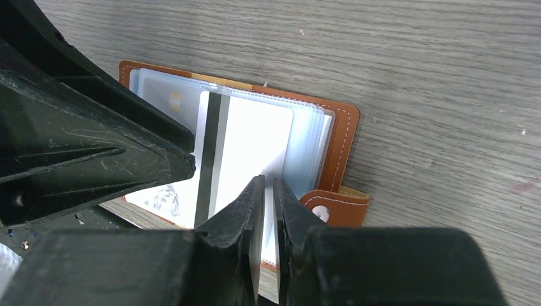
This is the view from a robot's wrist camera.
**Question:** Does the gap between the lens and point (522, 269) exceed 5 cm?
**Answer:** Yes.

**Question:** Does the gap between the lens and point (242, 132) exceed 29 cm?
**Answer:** No.

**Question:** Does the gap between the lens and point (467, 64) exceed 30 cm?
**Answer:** No.

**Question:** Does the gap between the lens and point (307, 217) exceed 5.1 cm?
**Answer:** Yes.

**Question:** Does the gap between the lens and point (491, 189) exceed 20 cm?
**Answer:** No.

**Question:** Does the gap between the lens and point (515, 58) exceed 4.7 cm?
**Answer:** Yes.

